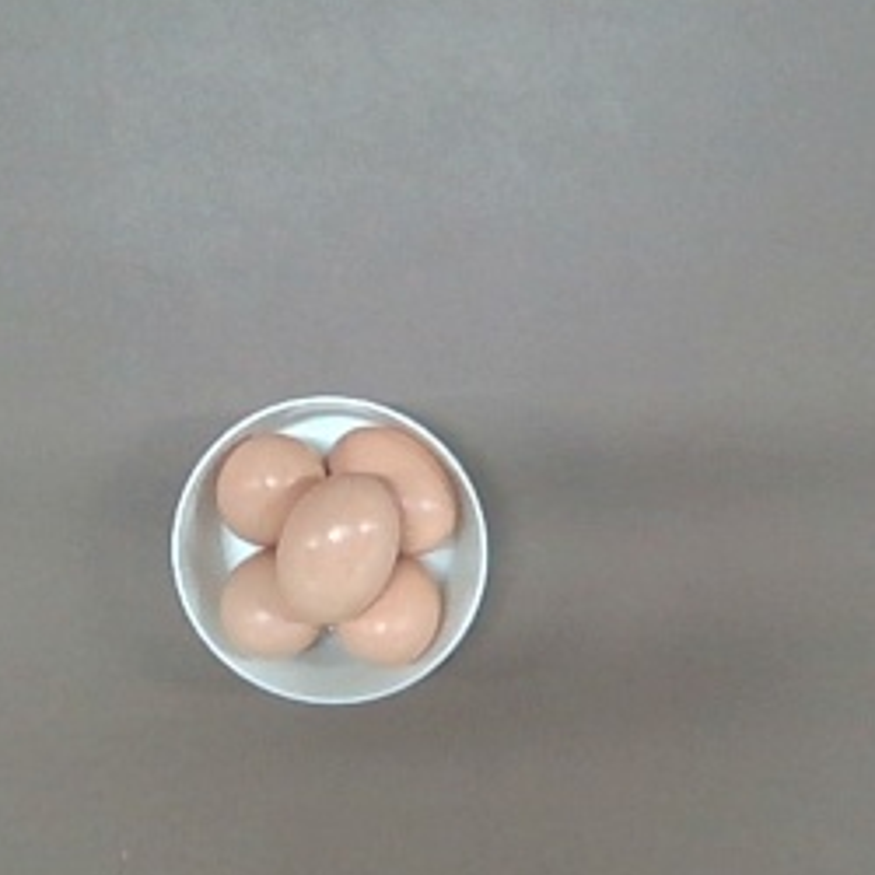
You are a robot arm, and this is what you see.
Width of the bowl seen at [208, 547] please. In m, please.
0.120

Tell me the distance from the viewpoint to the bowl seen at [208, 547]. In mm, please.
531

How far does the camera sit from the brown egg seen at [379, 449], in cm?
51.2

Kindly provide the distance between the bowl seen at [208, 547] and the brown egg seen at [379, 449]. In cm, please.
8.0

